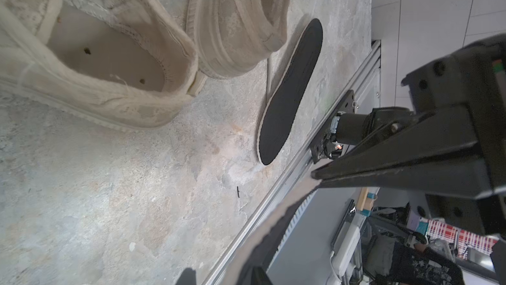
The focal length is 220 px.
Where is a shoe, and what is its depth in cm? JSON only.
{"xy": [236, 17], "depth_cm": 17.7}
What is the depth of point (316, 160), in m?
0.449
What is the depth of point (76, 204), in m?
0.177
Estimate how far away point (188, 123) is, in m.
0.234
